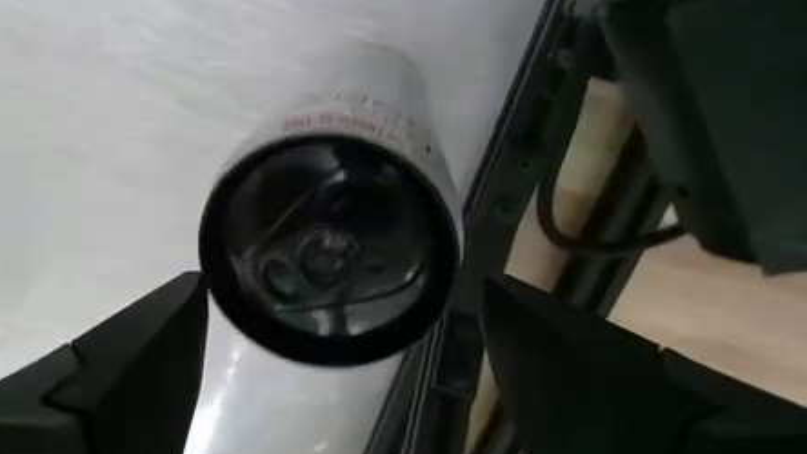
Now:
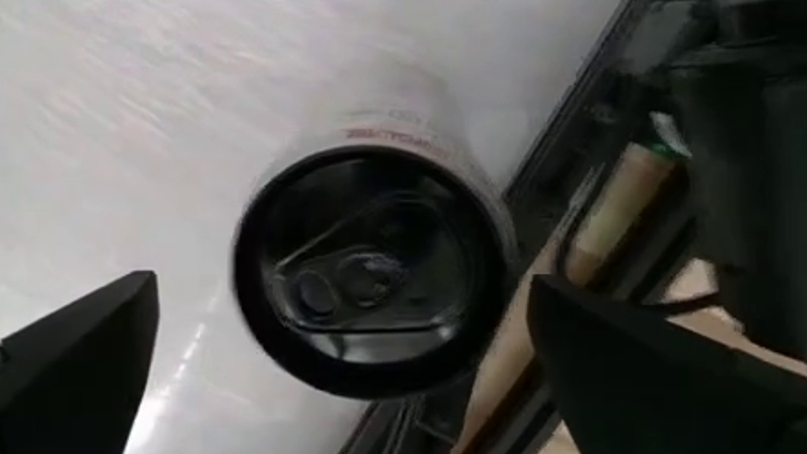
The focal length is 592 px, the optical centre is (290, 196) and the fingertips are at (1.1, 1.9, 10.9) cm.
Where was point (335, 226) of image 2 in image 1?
[288, 211]
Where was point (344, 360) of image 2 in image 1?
[319, 334]
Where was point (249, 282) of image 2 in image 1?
[224, 274]
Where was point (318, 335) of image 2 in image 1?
[291, 314]
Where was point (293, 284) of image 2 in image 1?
[261, 270]
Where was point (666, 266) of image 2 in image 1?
[651, 198]
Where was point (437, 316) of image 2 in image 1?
[398, 281]
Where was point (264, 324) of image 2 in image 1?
[242, 310]
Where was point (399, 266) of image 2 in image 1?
[353, 239]
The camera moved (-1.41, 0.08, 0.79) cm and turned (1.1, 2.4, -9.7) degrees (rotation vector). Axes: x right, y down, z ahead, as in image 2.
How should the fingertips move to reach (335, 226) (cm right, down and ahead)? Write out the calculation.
Match in image 1: (288, 211)
Lens distortion: small
Without the rotation = (288, 211) rotated by (-1.1, -2.4, 9.7) degrees = (260, 220)
Disparity in x = 260 − 335 = -75 px
Pixels from centre = 260 − 290 = -30 px
Depth = (focal length × move right − pixels from centre × move ahead) ÷ disparity = (592 × (-1.41) − (-30) × 0.79) ÷ (-75) = (-834.72 − (-23.7)) ÷ (-75) = -811.02 ÷ (-75) = 10.8 cm
Right of the camera = (x − centre x) × depth ÷ focal length = (335 − 290) × 10.8 ÷ 592 = 0.8 cm
Down from the camera = (y − centre y) × depth ÷ focal length = (226 − 196) × 10.8 ÷ 592 = 0.5 cm
From the fingertips = (right, down, depth) − fingertips = (0.8, 0.5, 10.8) − (1.1, 1.9, 10.9) = (-0.3, -1.4, -0.1) cm
Is that point where the fingertips would close? maybe
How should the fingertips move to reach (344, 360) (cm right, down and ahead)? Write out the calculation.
Match in image 1: (319, 334)
Lens distortion: small
Without the rotation = (319, 334) rotated by (-1.1, -2.4, 9.7) degrees = (270, 347)
Disparity in x = 270 − 344 = -74 px
Pixels from centre = 270 − 290 = -20 px
Depth = (focal length × move right − pixels from centre × move ahead) ÷ disparity = (592 × (-1.41) − (-20) × 0.79) ÷ (-74) = (-834.72 − (-15.8)) ÷ (-74) = -818.92 ÷ (-74) = 11.1 cm
Right of the camera = (x − centre x) × depth ÷ focal length = (344 − 290) × 11.1 ÷ 592 = 1.0 cm
Down from the camera = (y − centre y) × depth ÷ focal length = (360 − 196) × 11.1 ÷ 592 = 3.1 cm
From the fingertips = (right, down, depth) − fingertips = (1.0, 3.1, 11.1) − (1.1, 1.9, 10.9) = (-0.1, 1.2, 0.2) cm
Is that point where the fingertips would close? maybe
